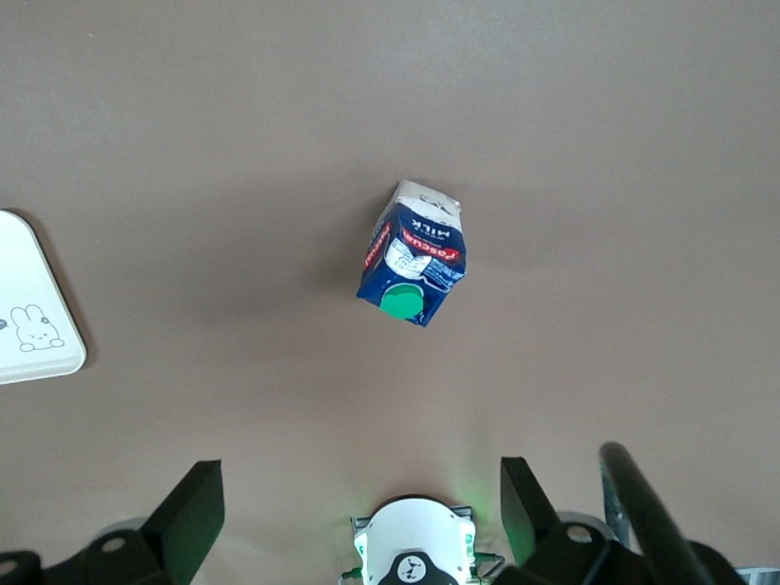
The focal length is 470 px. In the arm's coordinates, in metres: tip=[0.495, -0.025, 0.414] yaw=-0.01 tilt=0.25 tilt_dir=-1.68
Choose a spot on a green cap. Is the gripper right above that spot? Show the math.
Green cap: pixel (402, 299)
Going straight down, the gripper lands at: (382, 270)
Offset right in the picture ≈ 0.015 m
Offset up in the picture ≈ -0.023 m
Picture right, in the arm's axes = (cos(yaw), sin(yaw)) = (cos(-0.01), sin(-0.01)) = (1.000, -0.010)
Picture up, in the arm's axes = (-sin(yaw), cos(yaw)) = (0.010, 1.000)
Move = offset right × picture right + offset up × picture up = 0.015 × (1.000, -0.010) + (-0.023) × (0.010, 1.000) = (0.015, -0.023) m
New position = tip + move = (0.495, -0.025) + (0.015, -0.023) = (0.510, -0.048) m
Length of the move = √(0.015² + (-0.023)²) = 0.027 m
Lined up (within 0.02 m)? 0.027 ≥ 0.02, so no
